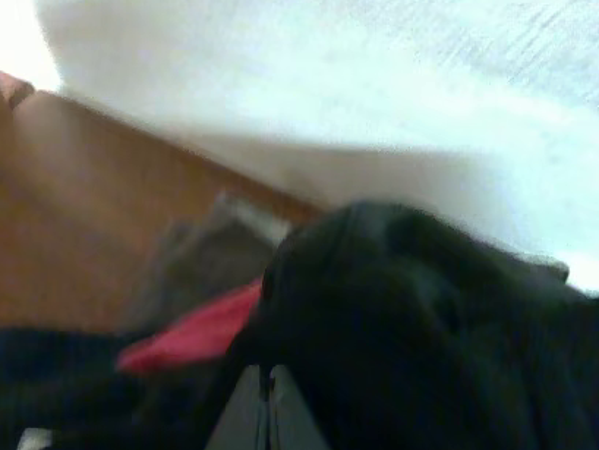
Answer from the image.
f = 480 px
| the point at (x=476, y=135) depth estimate | 20.7 centimeters |
| depth to the point at (x=579, y=132) | 18.5 centimeters |
| straight-line distance the point at (x=239, y=43) to the point at (x=40, y=144) | 15.7 centimeters |
| depth margin the point at (x=21, y=28) over the point at (x=50, y=293) | 5.6 centimeters |
| front-most of the point at (x=454, y=37), the point at (x=239, y=43) | The point at (x=454, y=37) |
| the point at (x=40, y=144) camera distance | 29.4 centimeters |
